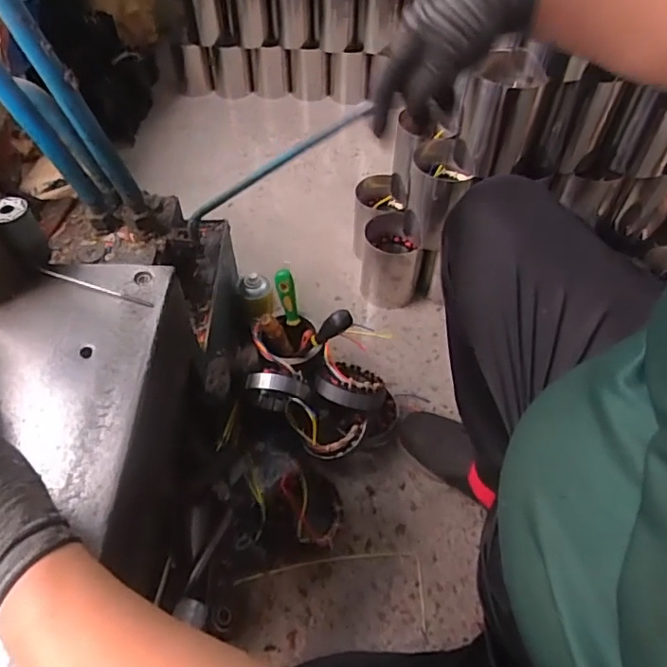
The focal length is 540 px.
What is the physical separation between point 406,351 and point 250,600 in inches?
19.96

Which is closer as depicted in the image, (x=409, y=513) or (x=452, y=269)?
(x=452, y=269)

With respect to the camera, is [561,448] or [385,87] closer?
[561,448]

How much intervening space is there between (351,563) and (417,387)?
1.093 ft

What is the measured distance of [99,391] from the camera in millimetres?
496

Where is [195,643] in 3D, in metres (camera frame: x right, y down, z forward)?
(-0.077, 0.172, 0.310)

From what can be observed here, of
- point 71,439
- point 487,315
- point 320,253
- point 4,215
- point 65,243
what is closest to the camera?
point 71,439

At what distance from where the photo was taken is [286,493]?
2.561 ft

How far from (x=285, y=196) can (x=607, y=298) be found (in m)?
0.899

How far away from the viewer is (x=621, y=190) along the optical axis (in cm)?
101.3

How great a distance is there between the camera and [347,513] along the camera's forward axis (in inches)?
34.35

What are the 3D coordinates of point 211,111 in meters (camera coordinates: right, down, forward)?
(-0.373, -0.681, 1.620)

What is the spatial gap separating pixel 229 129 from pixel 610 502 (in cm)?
149.4

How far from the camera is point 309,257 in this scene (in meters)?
1.225

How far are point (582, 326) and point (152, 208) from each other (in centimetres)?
58.9

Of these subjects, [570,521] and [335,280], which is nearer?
[570,521]

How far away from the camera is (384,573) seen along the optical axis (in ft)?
2.683

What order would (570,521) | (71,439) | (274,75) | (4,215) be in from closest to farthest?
1. (570,521)
2. (71,439)
3. (4,215)
4. (274,75)

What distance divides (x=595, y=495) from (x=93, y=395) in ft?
1.351

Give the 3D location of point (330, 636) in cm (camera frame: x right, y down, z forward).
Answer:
(-0.5, 42.0, 78.1)

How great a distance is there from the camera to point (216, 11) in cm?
145.9

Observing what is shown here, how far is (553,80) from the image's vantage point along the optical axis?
0.764 metres

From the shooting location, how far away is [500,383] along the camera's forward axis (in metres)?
0.623
